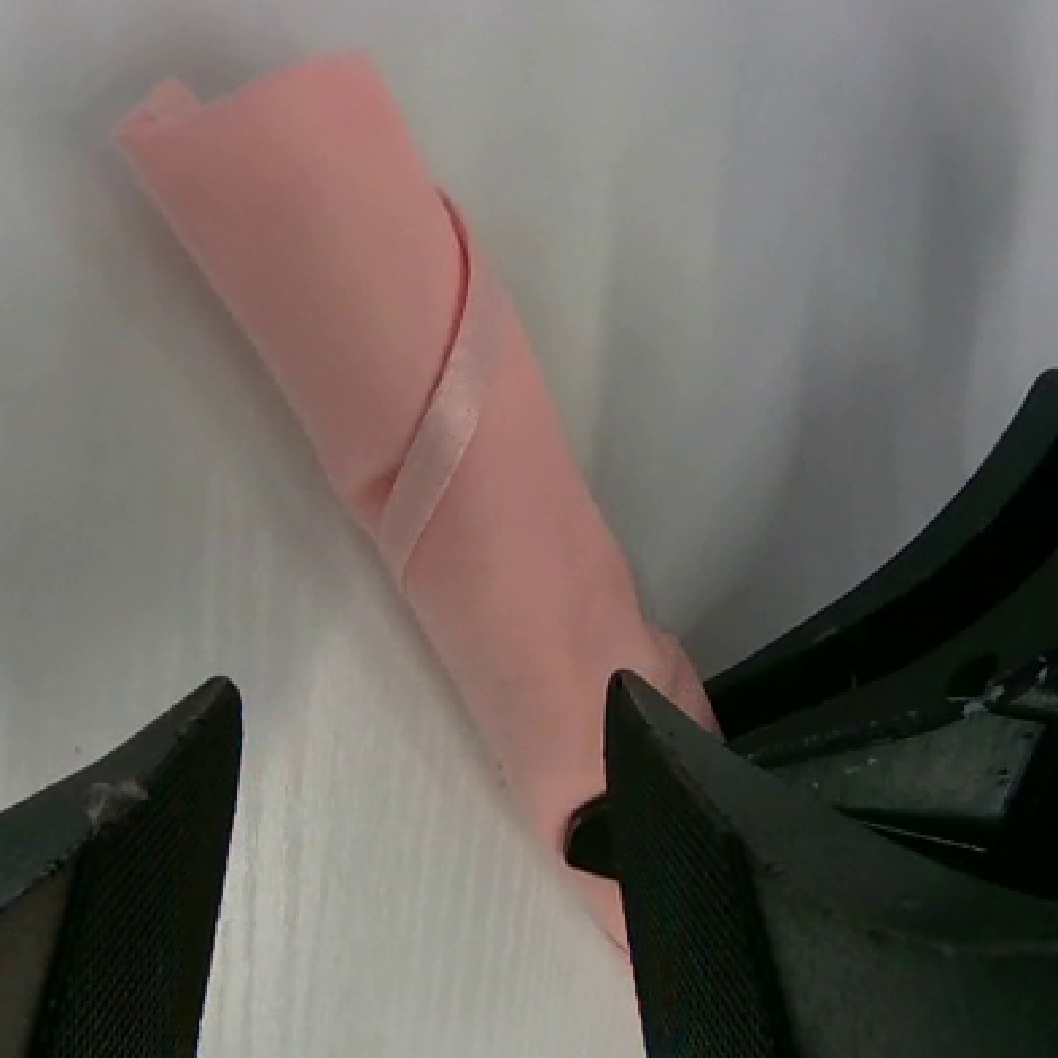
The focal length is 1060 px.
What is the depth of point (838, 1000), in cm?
6.4
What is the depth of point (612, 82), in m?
0.215
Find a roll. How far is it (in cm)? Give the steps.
Location: (410, 399)
Opposite edges: (334, 488), (537, 365)
Size in the image = sqrt((537 - 334)**2 + (488 - 365)**2) = 237 px
Physical size ~ 4.1 cm
Depth = focal length * physical size / size in the image = 1060 * 4.1 / 237 = 18.3 cm
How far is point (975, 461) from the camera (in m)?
0.271
